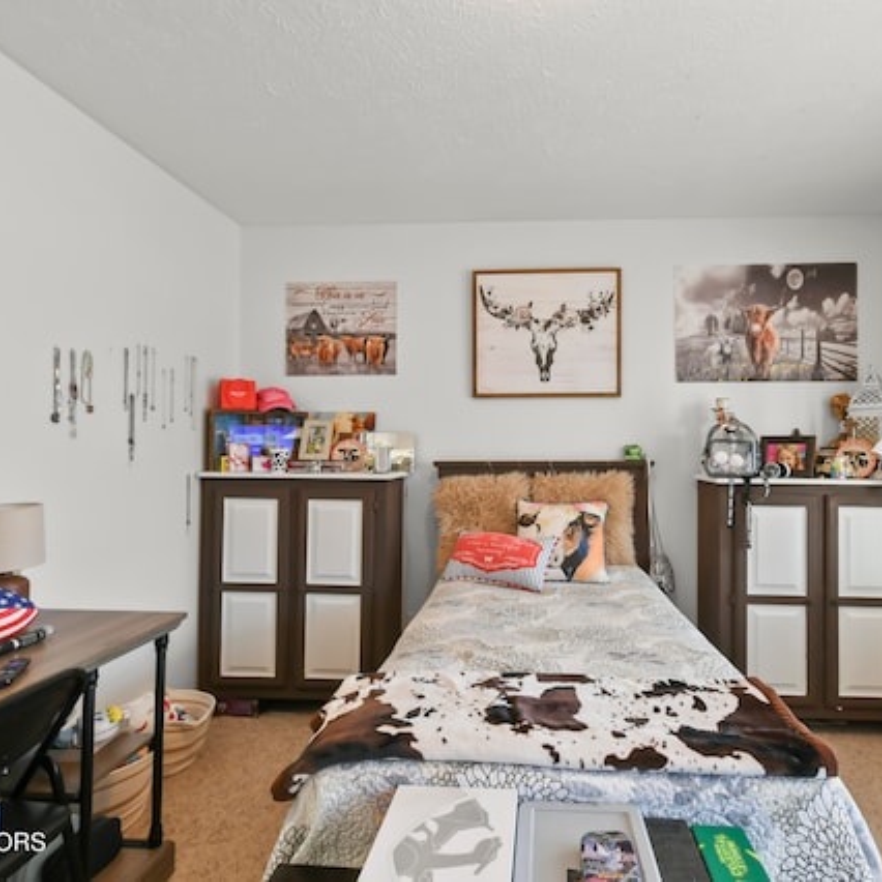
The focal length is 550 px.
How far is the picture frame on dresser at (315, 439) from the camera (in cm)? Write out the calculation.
Edges: (316, 417), (316, 461)
Actual size ≈ 24.2 cm
Apparent size = 461 - 417 = 44 px
Depth = focal length * actual size / apparent size = 550 * 24.2 / 44 = 302.5 cm
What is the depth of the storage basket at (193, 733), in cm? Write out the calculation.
Edges: (177, 688), (171, 776)
Actual size ≈ 36.2 cm
Apparent size = sqrt((177 - 171)^2 + (776 - 688)^2) = 88 px
Depth = focal length * actual size / apparent size = 550 * 36.2 / 88 = 226.2 cm
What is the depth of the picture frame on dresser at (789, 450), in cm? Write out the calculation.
Edges: (761, 452), (817, 452)
Actual size ≈ 29.2 cm
Apparent size = 817 - 761 = 56 px
Depth = focal length * actual size / apparent size = 550 * 29.2 / 56 = 286.8 cm
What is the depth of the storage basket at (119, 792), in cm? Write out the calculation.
Edges: (143, 748), (139, 836)
Actual size ≈ 29.8 cm
Apparent size = sqrt((143 - 139)^2 + (836 - 748)^2) = 88 px
Depth = focal length * actual size / apparent size = 550 * 29.8 / 88 = 186.2 cm
